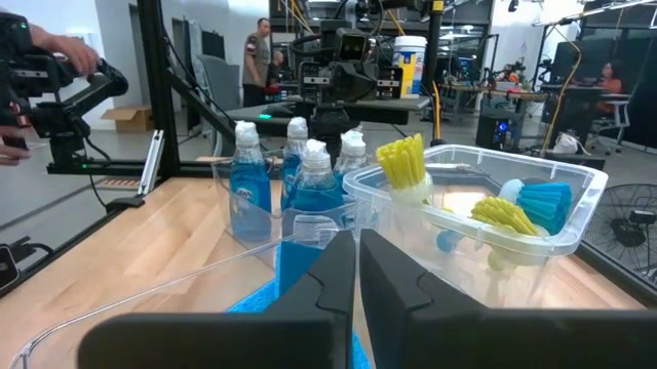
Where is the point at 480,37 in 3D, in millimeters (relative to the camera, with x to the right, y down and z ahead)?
(2452, -2353, 5209)

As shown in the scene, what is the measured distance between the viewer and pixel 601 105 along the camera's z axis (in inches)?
160.59

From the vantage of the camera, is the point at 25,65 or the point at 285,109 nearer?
the point at 25,65

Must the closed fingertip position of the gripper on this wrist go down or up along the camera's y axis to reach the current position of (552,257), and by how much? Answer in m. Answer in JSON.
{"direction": "down", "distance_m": 0.029}

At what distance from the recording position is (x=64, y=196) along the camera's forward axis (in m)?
2.68

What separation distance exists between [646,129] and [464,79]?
2.39m

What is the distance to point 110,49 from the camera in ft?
15.15

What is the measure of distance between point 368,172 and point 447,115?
622.4cm

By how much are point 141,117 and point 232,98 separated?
12.181ft

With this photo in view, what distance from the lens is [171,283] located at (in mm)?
395

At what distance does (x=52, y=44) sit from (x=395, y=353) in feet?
2.74

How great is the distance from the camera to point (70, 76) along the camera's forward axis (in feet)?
2.23

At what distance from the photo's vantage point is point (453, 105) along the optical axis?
5818mm

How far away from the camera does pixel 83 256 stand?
0.45m

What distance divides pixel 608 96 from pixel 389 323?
527.6 cm

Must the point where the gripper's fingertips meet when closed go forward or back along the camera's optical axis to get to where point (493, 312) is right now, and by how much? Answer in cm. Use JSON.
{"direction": "back", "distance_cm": 7.2}

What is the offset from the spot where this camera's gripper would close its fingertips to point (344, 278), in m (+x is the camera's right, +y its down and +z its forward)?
(-0.006, 0.001, -0.038)

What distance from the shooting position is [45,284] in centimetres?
38.7

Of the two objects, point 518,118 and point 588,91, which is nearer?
point 588,91

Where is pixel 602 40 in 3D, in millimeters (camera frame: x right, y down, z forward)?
(3348, -1771, 3996)

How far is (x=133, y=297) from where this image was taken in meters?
0.37

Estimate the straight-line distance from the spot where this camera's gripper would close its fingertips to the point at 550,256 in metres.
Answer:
0.16

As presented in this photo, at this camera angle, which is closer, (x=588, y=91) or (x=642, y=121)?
(x=588, y=91)

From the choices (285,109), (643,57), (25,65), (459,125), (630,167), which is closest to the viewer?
(25,65)

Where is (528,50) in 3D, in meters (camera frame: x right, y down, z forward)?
(3.076, -2.064, 5.008)

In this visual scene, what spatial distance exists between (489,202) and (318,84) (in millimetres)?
373

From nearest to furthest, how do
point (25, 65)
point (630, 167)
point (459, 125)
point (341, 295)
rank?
point (341, 295)
point (25, 65)
point (630, 167)
point (459, 125)
